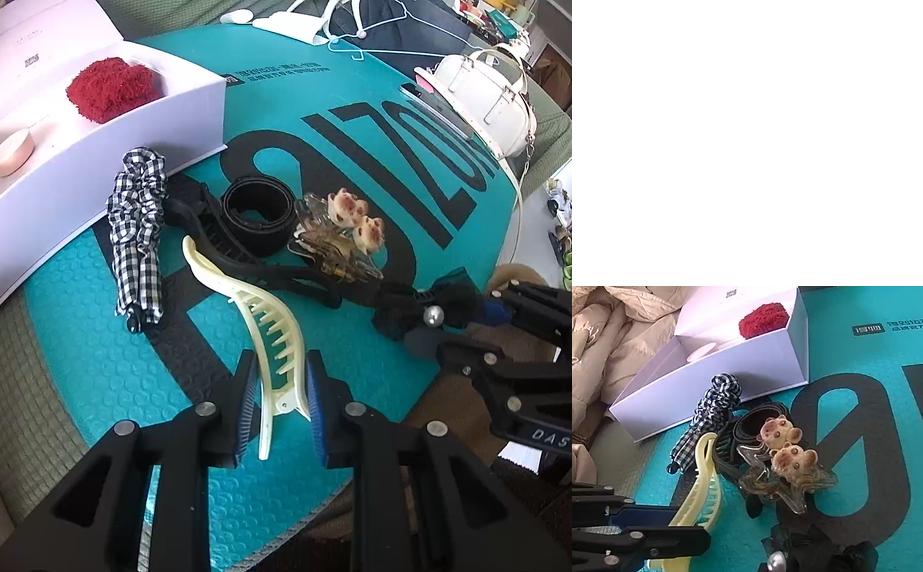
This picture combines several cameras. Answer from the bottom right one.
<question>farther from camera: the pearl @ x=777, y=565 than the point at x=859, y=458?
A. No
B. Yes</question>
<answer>A</answer>
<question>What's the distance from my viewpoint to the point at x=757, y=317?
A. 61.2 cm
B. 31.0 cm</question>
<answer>B</answer>
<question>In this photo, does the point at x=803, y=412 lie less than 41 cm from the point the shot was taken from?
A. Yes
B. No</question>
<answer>A</answer>
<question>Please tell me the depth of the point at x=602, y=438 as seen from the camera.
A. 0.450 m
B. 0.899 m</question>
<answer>A</answer>
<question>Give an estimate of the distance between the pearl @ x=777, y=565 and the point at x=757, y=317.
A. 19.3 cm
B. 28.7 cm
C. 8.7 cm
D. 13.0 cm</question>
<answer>B</answer>
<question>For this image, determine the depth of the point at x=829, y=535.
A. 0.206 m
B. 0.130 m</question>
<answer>B</answer>
